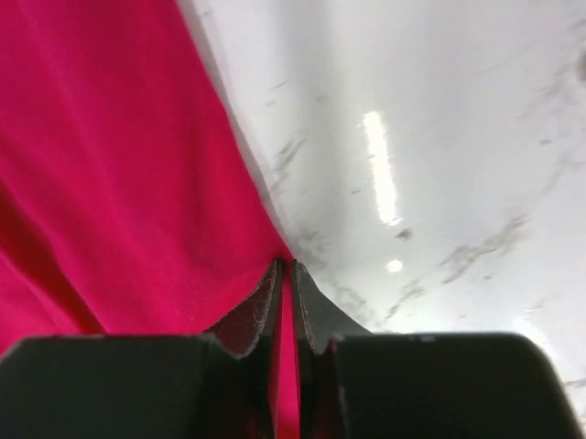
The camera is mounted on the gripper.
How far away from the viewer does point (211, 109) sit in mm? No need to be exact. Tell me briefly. Estimated at 128 mm.
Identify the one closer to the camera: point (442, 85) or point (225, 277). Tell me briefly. Closer: point (442, 85)
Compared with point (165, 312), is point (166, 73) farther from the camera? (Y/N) N.
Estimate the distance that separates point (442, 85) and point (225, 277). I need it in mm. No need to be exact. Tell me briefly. About 111 mm, straight-line.
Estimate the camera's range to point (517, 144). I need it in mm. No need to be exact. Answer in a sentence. It's roughly 127 mm from the lens.
